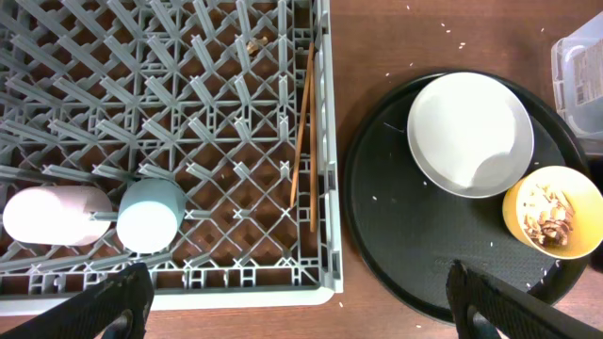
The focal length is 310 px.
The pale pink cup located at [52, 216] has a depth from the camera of 31.1cm.
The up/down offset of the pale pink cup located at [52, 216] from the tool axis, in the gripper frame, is 10.8cm down.
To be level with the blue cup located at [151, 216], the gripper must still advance 18.8cm.
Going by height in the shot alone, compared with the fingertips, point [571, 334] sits lower.
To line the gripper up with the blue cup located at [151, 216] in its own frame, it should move 15.7cm to the left and 10.8cm down.
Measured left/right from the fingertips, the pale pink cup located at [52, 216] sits 25.9cm to the left.
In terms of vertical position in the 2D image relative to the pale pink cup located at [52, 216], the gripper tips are further down.
